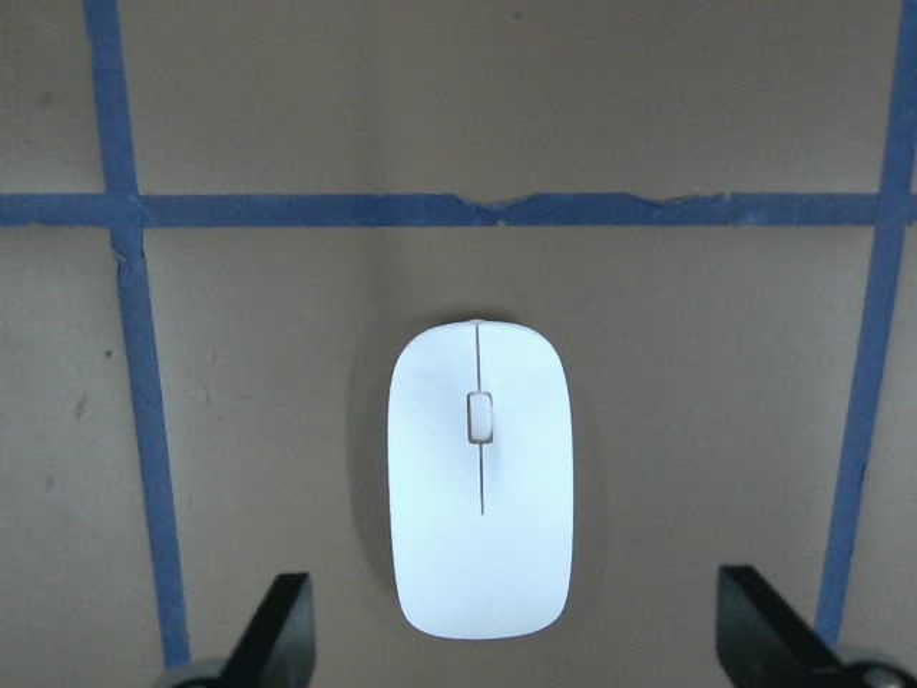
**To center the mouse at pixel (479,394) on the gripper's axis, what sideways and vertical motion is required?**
Move the gripper 0.3 inches to the left and 1.5 inches up.

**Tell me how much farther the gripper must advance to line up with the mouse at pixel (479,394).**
1.8 inches or so.

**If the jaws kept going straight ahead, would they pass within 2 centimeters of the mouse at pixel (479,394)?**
No

